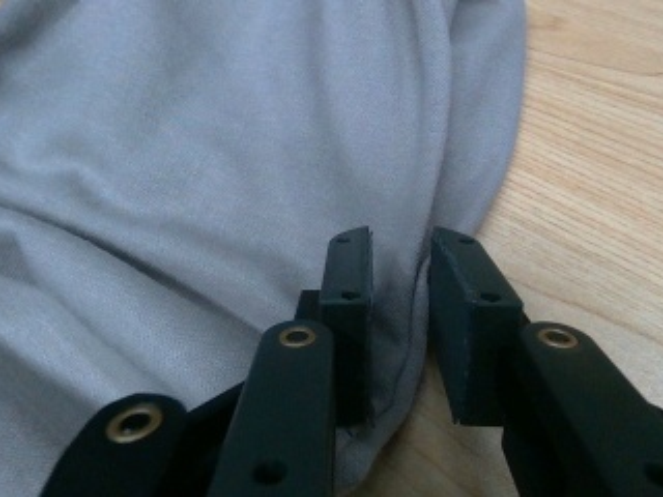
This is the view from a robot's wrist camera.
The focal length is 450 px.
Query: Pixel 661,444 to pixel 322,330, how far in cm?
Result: 4.6 centimetres
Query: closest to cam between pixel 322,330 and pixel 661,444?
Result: Pixel 661,444
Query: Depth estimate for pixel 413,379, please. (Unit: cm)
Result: 8.5 centimetres
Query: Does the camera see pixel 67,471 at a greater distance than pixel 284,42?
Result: No
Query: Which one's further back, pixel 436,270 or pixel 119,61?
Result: Pixel 119,61
